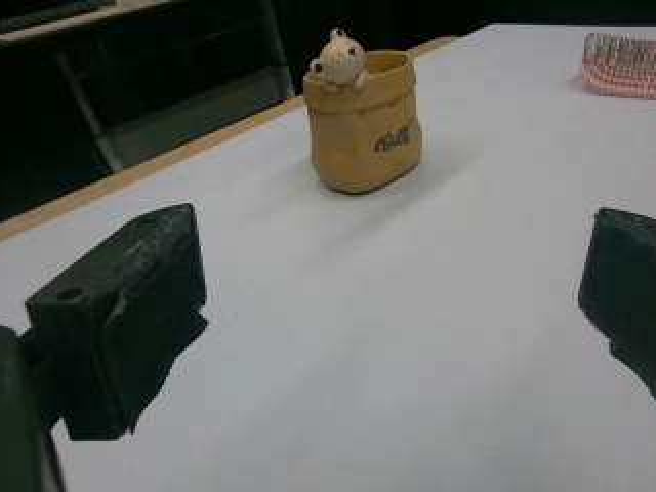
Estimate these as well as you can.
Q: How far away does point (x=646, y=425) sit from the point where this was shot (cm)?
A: Close to 14.6cm.
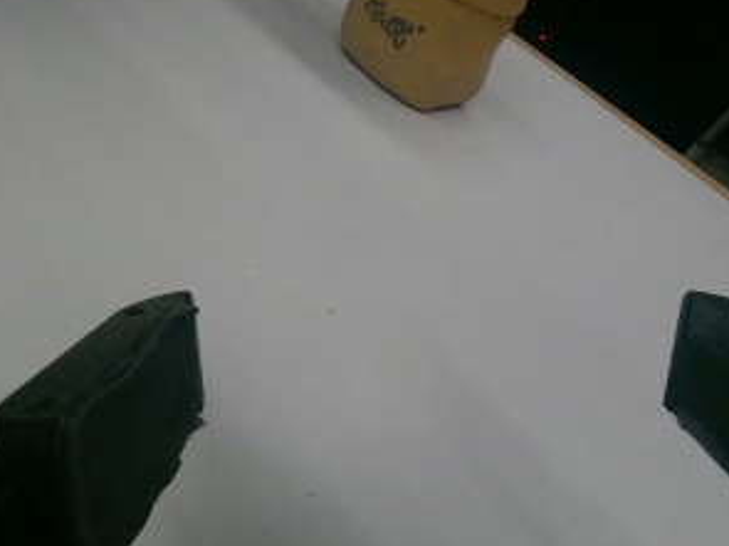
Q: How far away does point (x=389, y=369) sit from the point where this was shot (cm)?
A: Close to 15.9cm.
